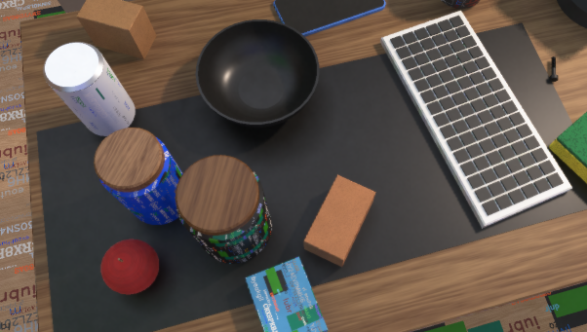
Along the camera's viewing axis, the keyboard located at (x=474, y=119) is 68.8 cm out.
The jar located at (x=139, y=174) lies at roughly 55.5 cm from the camera.
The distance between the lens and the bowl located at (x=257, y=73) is 74.3 cm.
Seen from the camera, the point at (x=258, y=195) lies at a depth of 54.3 cm.
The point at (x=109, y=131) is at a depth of 70.4 cm.
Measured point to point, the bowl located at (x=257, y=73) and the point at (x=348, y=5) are 17.3 cm apart.
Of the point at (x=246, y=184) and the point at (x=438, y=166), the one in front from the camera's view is the point at (x=246, y=184).
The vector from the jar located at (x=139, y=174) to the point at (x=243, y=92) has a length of 22.6 cm.
